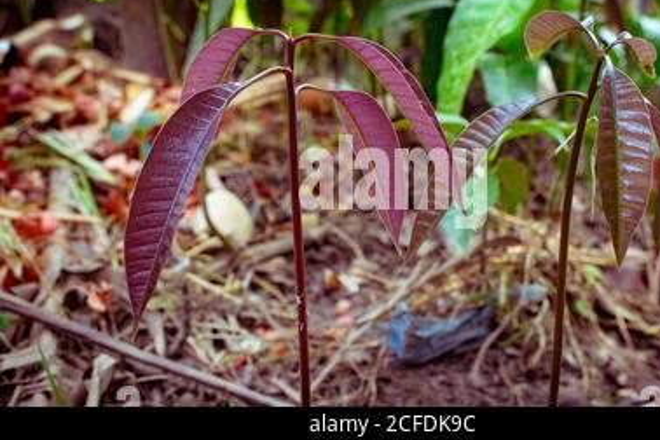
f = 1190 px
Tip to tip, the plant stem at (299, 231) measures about 250 millimeters.
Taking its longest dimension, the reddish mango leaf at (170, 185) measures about 143 millimeters.
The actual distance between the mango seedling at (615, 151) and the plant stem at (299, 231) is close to 213 millimeters.
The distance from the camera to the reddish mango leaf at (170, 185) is 695 millimeters.
